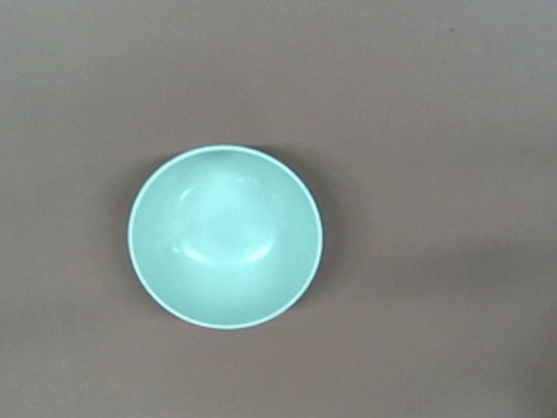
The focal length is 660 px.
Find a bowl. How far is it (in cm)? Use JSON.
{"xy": [225, 223], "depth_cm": 50.3}
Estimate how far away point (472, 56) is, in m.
0.475
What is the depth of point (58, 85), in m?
0.474
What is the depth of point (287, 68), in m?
0.475
